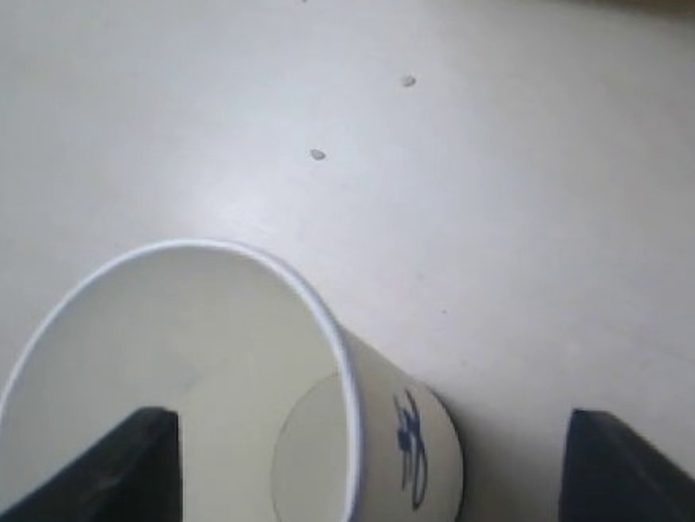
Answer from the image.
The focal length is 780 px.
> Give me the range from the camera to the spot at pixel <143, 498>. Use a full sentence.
The distance from the camera to the spot at pixel <143, 498> comes out to 102 millimeters.
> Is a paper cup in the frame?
yes
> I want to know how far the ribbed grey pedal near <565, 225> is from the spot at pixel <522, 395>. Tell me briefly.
This photo doesn't show any ribbed grey pedal.
